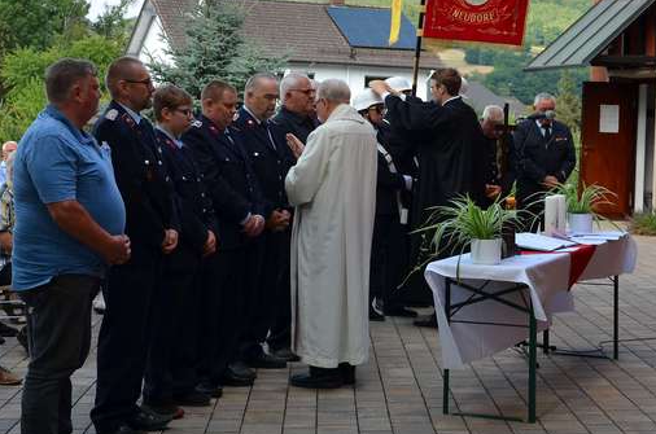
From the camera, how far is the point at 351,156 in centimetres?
762

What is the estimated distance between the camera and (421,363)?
8.55 meters

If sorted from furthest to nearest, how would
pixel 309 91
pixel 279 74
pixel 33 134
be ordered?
1. pixel 279 74
2. pixel 309 91
3. pixel 33 134

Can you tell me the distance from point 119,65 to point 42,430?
1.85 meters

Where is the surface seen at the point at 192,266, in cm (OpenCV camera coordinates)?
(-77, 28, 676)

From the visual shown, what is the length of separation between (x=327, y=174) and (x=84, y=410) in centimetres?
210

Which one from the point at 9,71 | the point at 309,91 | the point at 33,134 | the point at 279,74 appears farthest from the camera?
the point at 9,71

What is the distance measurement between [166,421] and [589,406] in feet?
8.41

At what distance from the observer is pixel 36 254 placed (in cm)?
544

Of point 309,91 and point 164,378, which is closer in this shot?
point 164,378

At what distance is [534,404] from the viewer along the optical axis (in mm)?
6863

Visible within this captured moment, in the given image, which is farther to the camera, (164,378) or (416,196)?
(416,196)

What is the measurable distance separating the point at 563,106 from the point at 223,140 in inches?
2331

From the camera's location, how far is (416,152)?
1036 cm

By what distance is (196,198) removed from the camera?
6.82 m

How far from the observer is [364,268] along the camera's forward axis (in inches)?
305

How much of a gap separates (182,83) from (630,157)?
34.0 ft

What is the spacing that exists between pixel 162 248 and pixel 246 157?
1.66 meters

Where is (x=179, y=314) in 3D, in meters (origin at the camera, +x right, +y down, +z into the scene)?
(-0.85, 0.55, 6.76)

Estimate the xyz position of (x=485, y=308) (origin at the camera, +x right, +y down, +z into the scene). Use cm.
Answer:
(96, 56, 726)

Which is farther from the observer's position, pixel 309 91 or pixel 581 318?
pixel 581 318

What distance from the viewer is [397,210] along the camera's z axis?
34.8 feet

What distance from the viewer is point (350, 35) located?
60.3 metres
